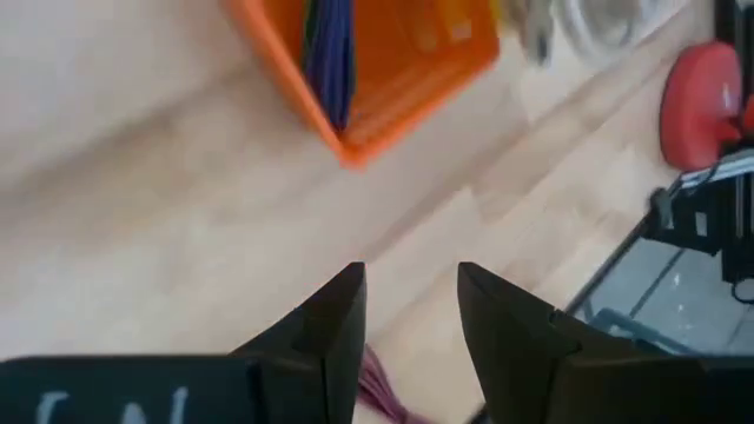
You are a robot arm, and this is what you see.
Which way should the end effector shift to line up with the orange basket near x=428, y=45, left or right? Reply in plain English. Relative to the end effector, the orange basket falls on the right.
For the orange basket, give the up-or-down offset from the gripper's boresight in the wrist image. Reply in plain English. For the arm to point straight at the orange basket, its up/down shift in the gripper's own frame is 7.4 cm up.
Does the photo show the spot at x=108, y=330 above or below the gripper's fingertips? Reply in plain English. The spot at x=108, y=330 appears below the gripper's fingertips in the photo.
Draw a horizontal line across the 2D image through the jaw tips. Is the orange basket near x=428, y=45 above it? Yes.
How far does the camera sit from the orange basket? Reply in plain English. From the lens, the orange basket is about 23.2 cm away.
